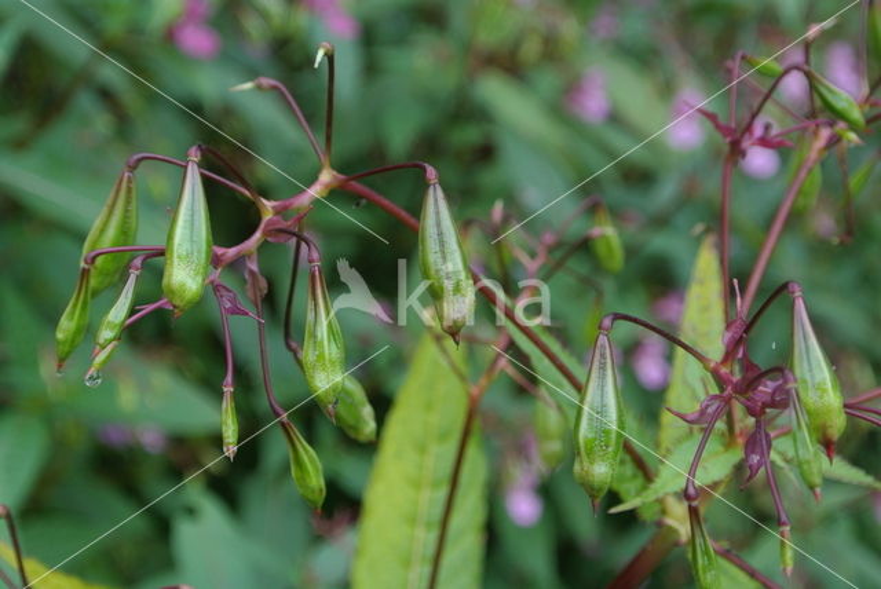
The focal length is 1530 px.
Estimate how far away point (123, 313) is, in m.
0.220
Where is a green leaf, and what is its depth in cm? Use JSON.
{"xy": [697, 336], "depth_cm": 27.5}
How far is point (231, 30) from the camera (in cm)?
51.6
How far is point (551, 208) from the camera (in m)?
0.511
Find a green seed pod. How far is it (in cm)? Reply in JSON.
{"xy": [599, 424], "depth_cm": 22.0}
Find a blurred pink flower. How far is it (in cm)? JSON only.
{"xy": [687, 124], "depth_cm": 55.1}
